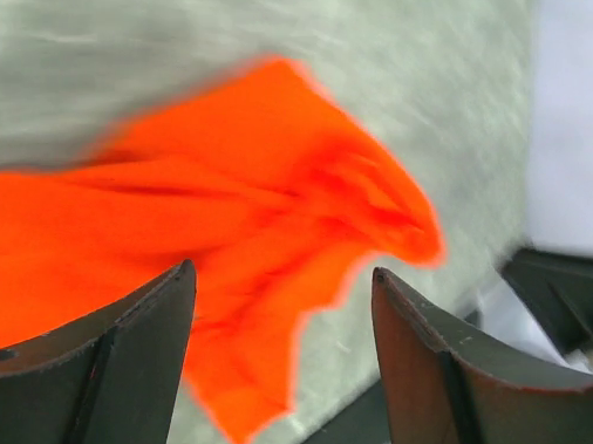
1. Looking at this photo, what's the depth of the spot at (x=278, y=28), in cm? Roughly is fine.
Estimated at 36 cm.
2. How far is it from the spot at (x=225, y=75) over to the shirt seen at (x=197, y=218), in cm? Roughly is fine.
About 11 cm apart.
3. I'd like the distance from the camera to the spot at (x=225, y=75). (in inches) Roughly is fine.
That's 13 in.
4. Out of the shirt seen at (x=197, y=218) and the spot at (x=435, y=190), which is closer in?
Closer: the shirt seen at (x=197, y=218)
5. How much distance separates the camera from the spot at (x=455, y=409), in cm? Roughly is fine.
Depth: 7 cm.
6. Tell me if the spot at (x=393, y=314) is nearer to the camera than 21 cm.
yes
